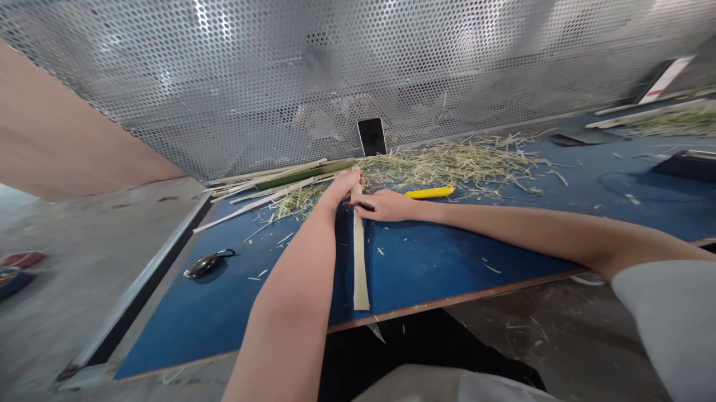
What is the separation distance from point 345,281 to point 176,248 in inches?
18.85

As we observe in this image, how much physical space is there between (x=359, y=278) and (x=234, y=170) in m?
0.653

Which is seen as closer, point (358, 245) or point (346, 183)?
point (358, 245)

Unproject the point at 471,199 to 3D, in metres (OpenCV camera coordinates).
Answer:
(0.271, -0.004, 0.399)

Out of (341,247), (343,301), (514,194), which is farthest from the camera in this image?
(514,194)

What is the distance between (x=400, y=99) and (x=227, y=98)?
0.480 m

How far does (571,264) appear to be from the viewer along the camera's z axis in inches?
10.52

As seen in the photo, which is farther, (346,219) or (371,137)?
(371,137)

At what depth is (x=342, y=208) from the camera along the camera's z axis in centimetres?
43.7

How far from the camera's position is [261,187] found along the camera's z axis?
0.552m

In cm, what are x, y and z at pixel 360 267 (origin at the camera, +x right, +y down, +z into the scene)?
(1.1, 14.7, 28.8)

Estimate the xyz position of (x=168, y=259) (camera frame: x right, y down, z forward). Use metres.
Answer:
(-0.457, 0.194, 0.425)

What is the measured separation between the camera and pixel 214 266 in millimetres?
346

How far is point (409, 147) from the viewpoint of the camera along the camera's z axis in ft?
2.150

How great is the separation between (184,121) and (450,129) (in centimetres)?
86.8

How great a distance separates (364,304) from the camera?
0.246 meters

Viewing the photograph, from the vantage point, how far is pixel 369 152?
59.9 cm

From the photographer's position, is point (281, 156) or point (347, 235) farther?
point (281, 156)

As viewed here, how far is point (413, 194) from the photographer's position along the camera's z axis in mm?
424

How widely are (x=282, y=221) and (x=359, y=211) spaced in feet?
0.682

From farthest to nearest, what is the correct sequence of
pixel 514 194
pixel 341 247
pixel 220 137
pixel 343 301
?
1. pixel 220 137
2. pixel 514 194
3. pixel 341 247
4. pixel 343 301

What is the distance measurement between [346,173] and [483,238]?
0.341 meters

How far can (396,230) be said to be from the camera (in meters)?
0.353
